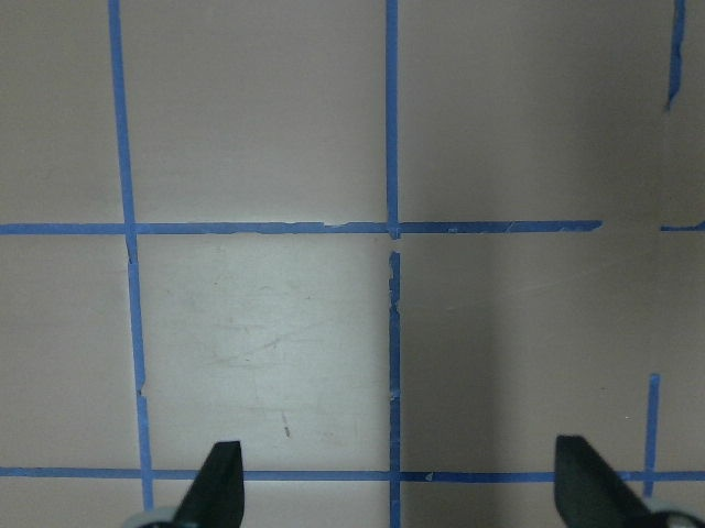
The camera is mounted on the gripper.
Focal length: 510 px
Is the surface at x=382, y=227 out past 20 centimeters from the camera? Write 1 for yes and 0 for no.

1

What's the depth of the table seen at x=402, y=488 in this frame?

49.3 centimeters

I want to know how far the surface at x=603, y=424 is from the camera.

47.9 centimeters

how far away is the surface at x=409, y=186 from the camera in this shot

45.6 centimeters

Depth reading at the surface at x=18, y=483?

50.2 centimeters

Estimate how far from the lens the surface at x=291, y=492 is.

49.6 centimeters

